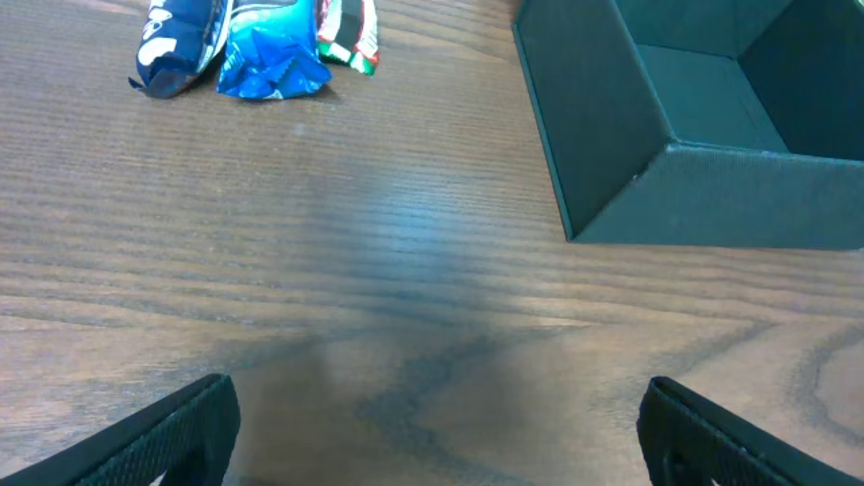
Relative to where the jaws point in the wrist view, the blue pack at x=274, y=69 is 55 mm up.
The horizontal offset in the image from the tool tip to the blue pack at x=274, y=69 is 78 mm to the left.
